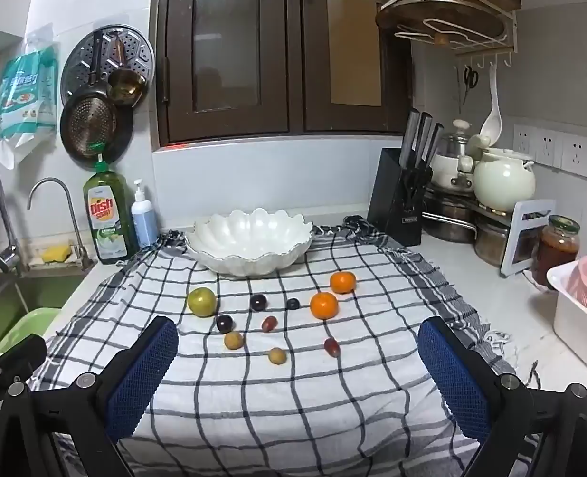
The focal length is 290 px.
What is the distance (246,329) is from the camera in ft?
1.411

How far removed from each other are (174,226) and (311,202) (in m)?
0.383

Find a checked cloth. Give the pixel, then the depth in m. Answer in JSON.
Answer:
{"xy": [294, 403], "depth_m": 0.300}

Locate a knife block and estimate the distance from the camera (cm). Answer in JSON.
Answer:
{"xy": [403, 208], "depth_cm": 65.7}

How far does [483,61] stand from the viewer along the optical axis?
0.528m

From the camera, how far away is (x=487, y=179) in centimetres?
51.1

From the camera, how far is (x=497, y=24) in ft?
1.269

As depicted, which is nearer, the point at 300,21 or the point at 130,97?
the point at 130,97

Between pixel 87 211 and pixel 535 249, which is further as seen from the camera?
pixel 87 211

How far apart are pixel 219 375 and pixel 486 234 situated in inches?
24.11

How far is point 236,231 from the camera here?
731 mm

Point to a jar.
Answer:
(557, 246)

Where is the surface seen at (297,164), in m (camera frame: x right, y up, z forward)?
(0.009, 0.195, 0.753)

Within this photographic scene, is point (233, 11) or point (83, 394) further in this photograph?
point (233, 11)

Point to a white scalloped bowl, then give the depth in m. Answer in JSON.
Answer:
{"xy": [252, 243], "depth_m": 0.715}

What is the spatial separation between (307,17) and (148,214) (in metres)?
0.690

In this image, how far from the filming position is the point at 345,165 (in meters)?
0.780

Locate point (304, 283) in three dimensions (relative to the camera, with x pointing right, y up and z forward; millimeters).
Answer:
(21, -85, 552)

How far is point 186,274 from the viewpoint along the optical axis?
1.924 ft

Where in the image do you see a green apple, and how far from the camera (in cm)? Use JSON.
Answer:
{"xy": [202, 302], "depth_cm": 44.2}

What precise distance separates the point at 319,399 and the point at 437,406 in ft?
0.456

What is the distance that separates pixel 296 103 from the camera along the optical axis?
0.753 metres
